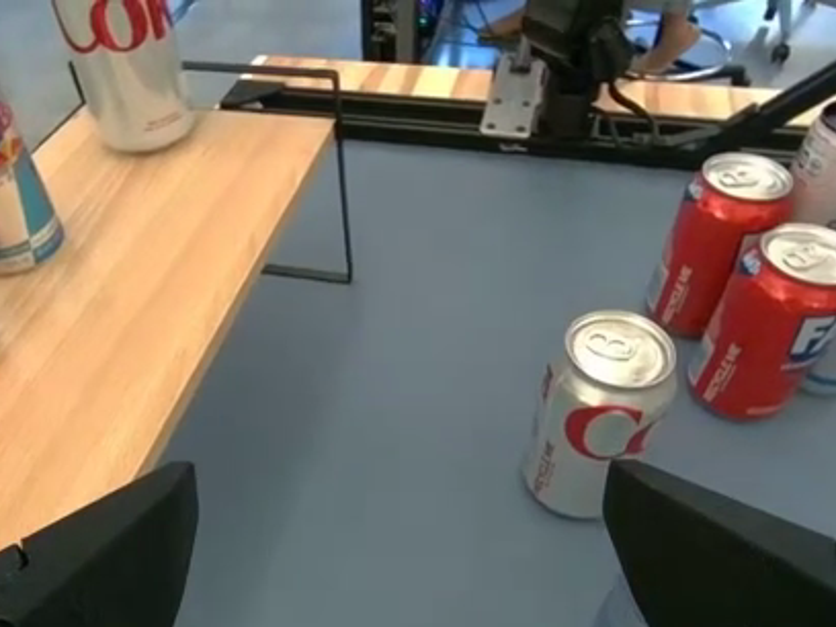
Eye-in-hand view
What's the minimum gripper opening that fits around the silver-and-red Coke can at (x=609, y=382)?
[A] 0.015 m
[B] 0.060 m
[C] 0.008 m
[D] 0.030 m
[B] 0.060 m
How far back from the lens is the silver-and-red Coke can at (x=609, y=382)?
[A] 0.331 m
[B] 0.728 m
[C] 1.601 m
[A] 0.331 m
